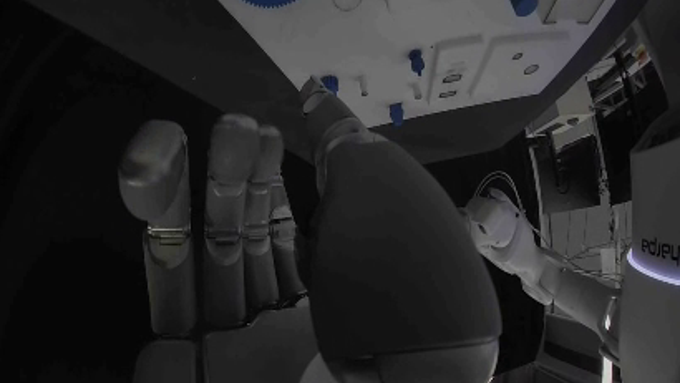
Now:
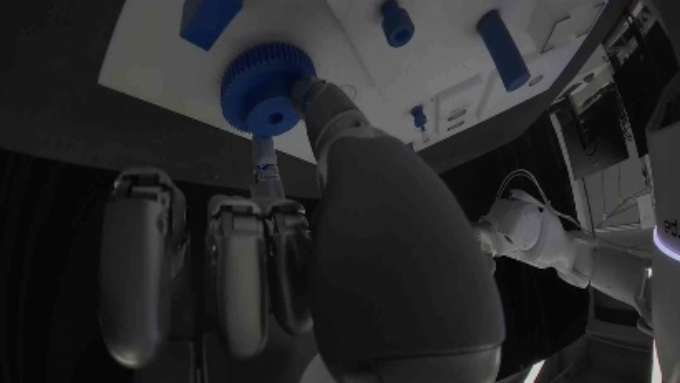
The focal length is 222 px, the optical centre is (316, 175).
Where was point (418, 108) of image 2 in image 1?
[417, 52]
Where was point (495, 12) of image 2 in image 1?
out of view
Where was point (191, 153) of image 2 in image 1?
[171, 27]
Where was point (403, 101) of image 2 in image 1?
[405, 36]
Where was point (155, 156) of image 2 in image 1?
[131, 20]
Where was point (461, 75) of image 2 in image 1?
[464, 27]
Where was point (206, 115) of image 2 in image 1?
out of view
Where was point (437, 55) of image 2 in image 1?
out of view
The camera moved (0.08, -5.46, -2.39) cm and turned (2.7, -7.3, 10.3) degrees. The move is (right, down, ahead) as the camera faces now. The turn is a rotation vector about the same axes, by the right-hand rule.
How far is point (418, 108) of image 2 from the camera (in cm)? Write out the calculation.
Same point in image 1: (417, 52)
Lens distortion: too large to triangulate
Estimated depth ≈ 21.4 cm
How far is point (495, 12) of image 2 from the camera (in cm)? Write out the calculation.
Same point in image 1: out of view, so can't triangulate
Estimated depth ≈ 9.3 cm
